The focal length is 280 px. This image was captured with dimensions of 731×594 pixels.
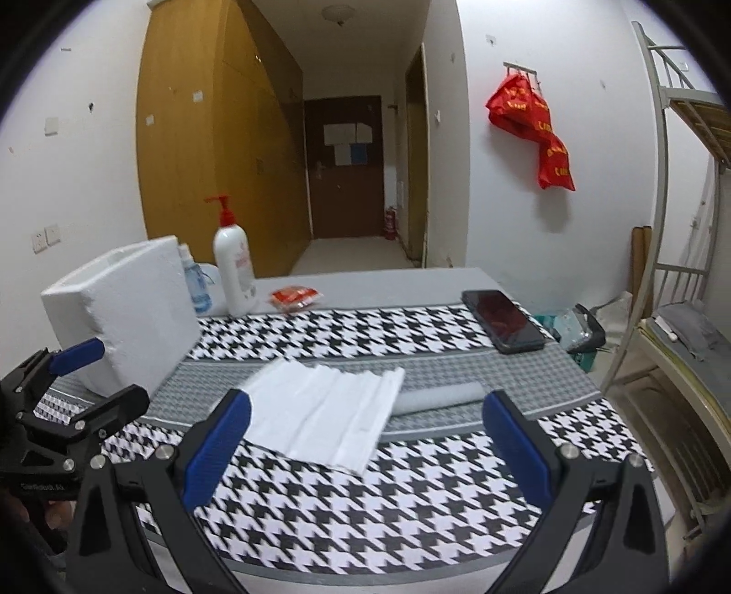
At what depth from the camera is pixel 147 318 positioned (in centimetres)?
26.0

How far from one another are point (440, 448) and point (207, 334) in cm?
36.9

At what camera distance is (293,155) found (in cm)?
272.9

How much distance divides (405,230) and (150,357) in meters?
3.001

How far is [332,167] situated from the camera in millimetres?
3439

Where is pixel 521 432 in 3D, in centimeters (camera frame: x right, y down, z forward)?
(5.1, 4.0, 7.5)

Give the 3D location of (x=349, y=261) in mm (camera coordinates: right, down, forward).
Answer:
(-179, -541, 2997)

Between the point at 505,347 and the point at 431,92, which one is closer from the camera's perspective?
the point at 505,347

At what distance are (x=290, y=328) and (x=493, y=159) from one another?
124.3 centimetres

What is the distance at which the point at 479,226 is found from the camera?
49.30 inches

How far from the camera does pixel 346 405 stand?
257mm

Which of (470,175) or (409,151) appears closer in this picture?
(470,175)

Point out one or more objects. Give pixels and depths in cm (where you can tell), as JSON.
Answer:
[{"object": "phone", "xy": [503, 325], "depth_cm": 35.7}, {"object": "folded white cloth", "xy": [320, 411], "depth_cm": 25.1}, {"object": "grey roll", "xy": [439, 398], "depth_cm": 25.5}, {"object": "houndstooth tablecloth", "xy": [411, 503], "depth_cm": 17.0}, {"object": "foam box", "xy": [124, 315]}]

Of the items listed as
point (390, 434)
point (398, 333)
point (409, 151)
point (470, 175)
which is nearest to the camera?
point (390, 434)

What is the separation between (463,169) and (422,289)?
104.6 cm

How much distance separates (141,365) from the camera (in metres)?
0.246

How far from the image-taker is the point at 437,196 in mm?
1712

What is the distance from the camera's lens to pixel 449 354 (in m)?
0.329
